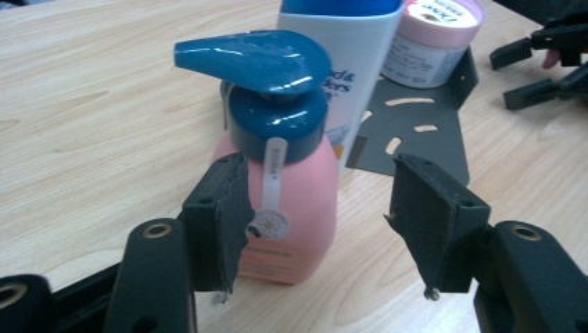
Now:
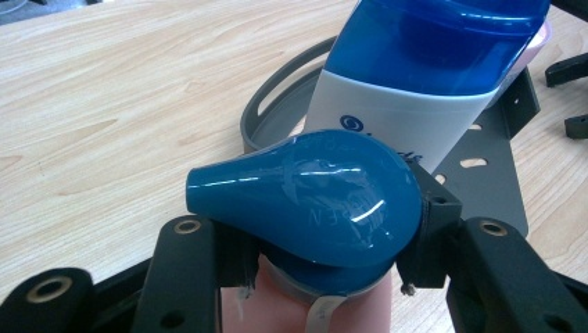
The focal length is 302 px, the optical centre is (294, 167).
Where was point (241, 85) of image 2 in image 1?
hidden
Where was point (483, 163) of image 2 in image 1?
[434, 128]
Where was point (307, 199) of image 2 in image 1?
moved
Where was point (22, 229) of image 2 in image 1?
[22, 179]
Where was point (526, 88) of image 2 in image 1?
[468, 65]
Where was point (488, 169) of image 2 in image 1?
[439, 133]
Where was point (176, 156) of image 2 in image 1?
[163, 121]
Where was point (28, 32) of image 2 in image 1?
[22, 17]
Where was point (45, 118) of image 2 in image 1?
[40, 89]
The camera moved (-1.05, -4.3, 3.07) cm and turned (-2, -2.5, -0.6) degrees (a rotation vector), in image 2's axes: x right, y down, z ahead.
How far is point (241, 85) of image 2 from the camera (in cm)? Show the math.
Same point in image 1: hidden, so can't triangulate
Estimated depth: about 29.2 cm
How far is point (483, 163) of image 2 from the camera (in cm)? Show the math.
Same point in image 1: (434, 128)
Lens distortion: small
Without the rotation = (434, 128) rotated by (2, 2.5, 0.6) degrees = (452, 118)
Shift in y = 118 - 163 = -45 px
Pixels from centre = 118 - 167 = -49 px
Depth = (focal length * move down - pixels from centre * move ahead) / shift = (302 * (-4.3) - (-49) * 3.07) / (-45) = (-1298.6 - (-150.43)) / (-45) = -1148.17 / (-45) = 25.5 cm
